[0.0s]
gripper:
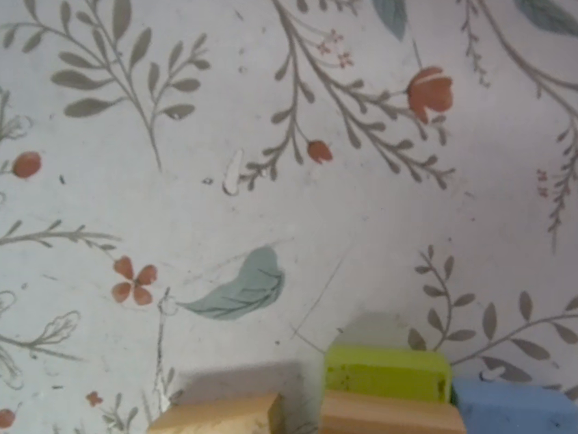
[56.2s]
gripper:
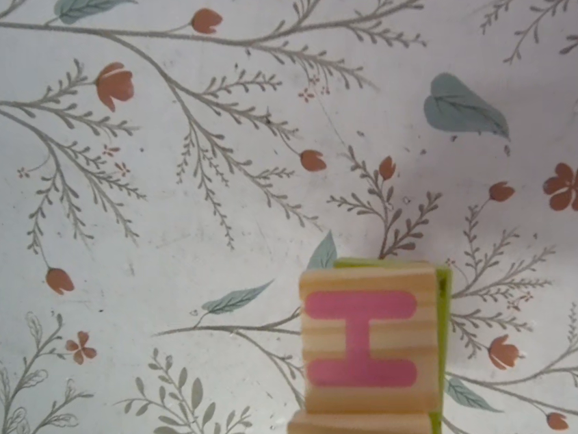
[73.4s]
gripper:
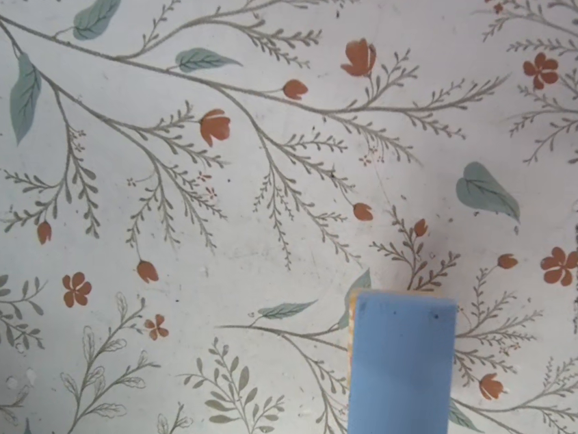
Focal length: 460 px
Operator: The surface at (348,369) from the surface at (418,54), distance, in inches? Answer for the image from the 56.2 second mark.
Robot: 4.6
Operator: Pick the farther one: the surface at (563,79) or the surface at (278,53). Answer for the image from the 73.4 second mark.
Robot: surface at (278,53)
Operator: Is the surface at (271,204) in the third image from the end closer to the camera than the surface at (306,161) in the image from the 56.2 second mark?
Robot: yes
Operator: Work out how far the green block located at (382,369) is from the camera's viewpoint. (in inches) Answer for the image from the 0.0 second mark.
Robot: 4.0
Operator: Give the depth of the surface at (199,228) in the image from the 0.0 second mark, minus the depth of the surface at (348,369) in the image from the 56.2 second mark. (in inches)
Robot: 1.2
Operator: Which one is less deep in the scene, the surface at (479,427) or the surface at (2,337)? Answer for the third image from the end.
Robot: surface at (479,427)
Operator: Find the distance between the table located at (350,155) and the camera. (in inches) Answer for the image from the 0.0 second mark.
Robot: 4.6
